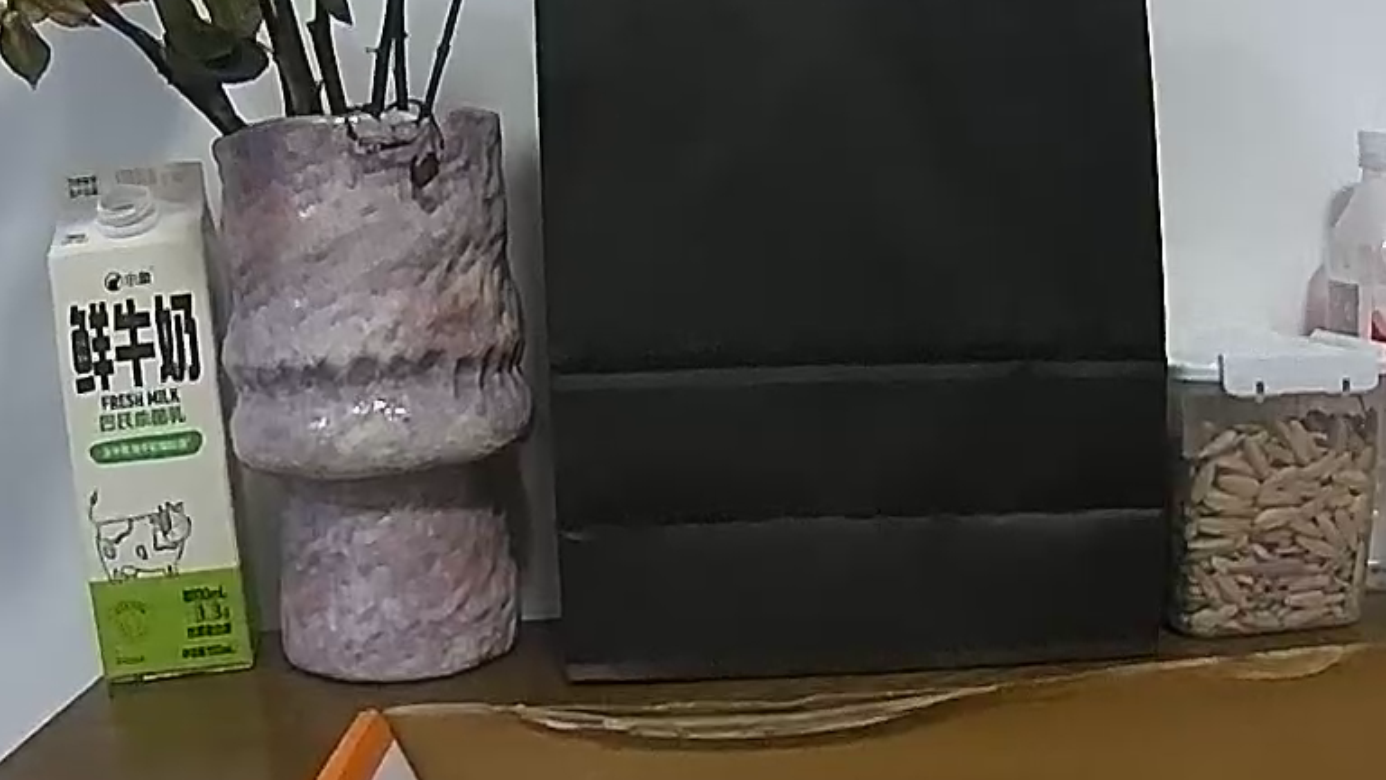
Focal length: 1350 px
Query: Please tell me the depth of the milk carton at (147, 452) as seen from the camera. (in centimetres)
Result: 58.1 centimetres.
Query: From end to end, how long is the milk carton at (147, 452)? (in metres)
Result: 0.233 metres.
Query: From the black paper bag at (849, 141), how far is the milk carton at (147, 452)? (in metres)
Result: 0.331 metres.
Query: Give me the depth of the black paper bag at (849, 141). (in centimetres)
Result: 52.0 centimetres.
